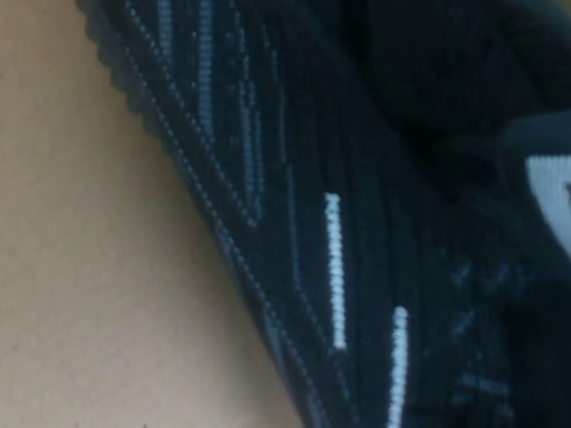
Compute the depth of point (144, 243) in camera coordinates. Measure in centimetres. 23 centimeters
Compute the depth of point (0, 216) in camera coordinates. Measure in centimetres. 22 centimeters
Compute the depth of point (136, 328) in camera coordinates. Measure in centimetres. 22 centimeters
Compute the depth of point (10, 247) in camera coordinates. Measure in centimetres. 22 centimeters
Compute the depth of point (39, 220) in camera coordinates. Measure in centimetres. 22 centimeters
